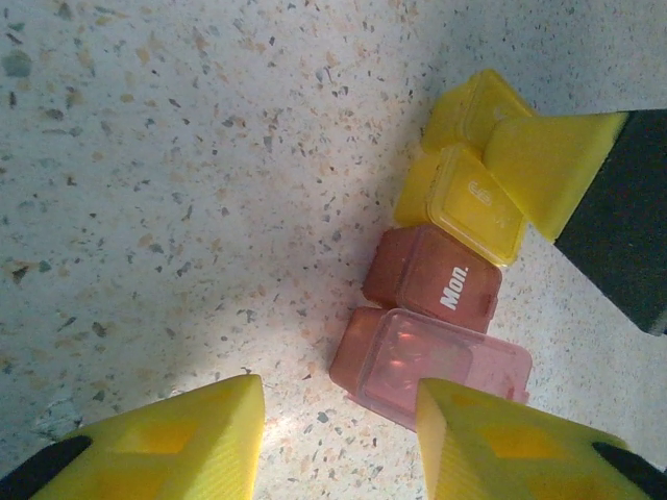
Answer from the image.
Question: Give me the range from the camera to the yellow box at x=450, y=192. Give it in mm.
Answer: approximately 126 mm

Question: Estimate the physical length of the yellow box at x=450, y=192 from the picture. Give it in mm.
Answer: approximately 44 mm

